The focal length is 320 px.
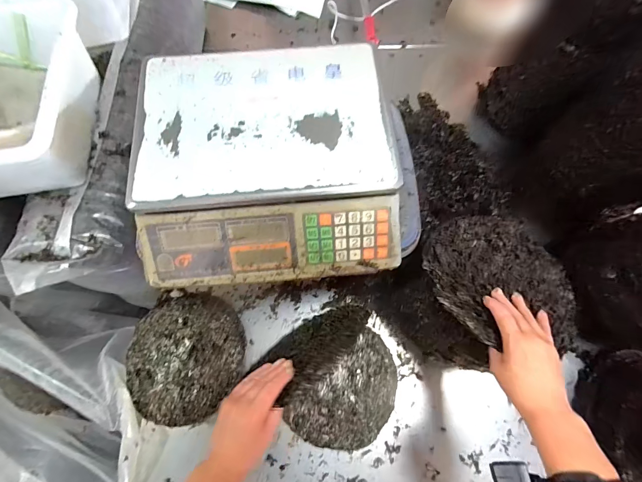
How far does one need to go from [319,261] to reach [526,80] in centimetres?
57.2

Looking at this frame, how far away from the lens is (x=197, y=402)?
51.6cm

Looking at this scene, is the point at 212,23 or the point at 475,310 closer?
the point at 475,310

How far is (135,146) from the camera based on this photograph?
15.70 inches

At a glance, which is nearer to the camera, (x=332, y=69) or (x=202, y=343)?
(x=332, y=69)

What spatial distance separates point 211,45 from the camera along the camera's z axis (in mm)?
890

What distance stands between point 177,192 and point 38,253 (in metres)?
0.247

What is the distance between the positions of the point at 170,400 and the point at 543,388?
0.517m

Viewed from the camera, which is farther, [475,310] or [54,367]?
[54,367]

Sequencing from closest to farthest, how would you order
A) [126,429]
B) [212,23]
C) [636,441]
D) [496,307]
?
[496,307] → [636,441] → [126,429] → [212,23]

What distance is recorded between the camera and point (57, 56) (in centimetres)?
44.7

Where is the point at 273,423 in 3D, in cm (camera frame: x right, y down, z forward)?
(-5.2, 20.0, 35.4)

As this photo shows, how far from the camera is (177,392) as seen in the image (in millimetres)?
524

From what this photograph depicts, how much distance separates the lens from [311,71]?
0.438 metres

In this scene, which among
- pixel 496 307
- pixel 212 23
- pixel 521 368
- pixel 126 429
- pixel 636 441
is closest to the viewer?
pixel 521 368

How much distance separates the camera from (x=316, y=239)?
409 millimetres

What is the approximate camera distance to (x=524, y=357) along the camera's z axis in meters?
0.332

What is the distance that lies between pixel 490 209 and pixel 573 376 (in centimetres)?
32.5

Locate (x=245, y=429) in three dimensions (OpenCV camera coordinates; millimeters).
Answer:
(-78, 195, 333)

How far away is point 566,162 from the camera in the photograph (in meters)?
0.547

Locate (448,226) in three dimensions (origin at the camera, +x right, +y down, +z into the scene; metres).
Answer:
(0.178, -0.020, 0.447)

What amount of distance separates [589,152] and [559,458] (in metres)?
0.451

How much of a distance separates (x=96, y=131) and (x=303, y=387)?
0.505m
